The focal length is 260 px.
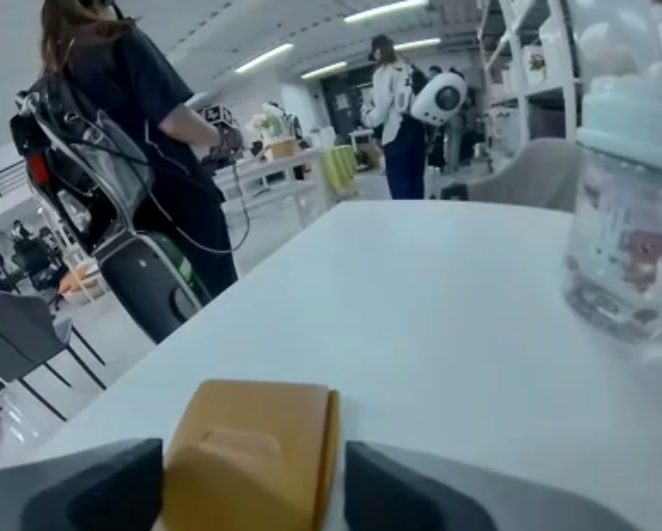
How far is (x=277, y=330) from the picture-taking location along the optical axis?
192 mm

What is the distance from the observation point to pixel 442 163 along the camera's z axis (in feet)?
13.70

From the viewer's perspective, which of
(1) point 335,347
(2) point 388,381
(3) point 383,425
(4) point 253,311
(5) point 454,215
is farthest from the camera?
(5) point 454,215

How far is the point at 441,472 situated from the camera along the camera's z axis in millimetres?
77

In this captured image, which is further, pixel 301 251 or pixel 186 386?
pixel 301 251

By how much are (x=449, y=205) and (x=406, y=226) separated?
0.306ft

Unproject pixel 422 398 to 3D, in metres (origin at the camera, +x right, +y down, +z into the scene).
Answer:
(0.052, 0.068, 0.130)

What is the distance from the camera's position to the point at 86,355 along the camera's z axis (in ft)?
4.39

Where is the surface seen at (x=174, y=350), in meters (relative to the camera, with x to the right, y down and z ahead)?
(-0.128, 0.069, 0.180)

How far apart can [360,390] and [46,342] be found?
1436mm

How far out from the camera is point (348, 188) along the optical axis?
12.088 feet

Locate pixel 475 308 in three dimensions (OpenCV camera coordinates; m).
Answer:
(0.106, 0.027, 0.187)

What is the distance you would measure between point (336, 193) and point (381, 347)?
11.575 feet

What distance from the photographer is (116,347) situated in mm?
1402

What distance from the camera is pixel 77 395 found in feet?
3.33

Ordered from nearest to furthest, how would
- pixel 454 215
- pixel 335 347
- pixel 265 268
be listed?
pixel 335 347
pixel 265 268
pixel 454 215

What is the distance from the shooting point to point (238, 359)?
168 mm

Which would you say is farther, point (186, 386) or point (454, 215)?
point (454, 215)

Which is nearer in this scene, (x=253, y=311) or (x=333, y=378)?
(x=333, y=378)

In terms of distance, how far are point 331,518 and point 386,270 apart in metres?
0.20

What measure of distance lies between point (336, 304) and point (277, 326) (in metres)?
0.05

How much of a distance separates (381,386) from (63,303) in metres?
4.36

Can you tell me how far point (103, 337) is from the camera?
1543 mm
